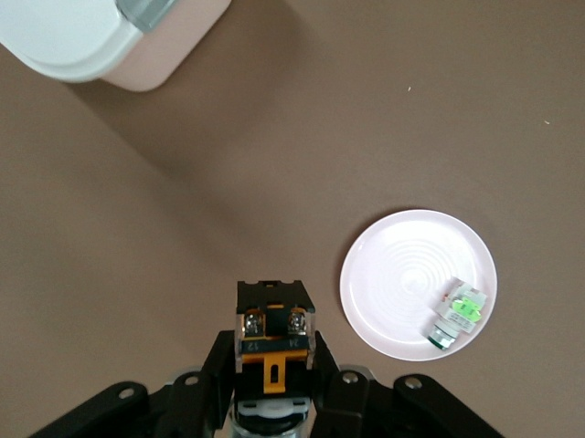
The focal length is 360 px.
From the look of it, the spot at (436, 239) is 426 mm from the camera.
The spot at (320, 192) sits 435 mm from the camera.
In the real scene, the spot at (520, 345) and the spot at (436, 239) are separated by 173 mm, point to point.
Seen from the camera, the spot at (552, 396) lies at a depth of 439 mm.
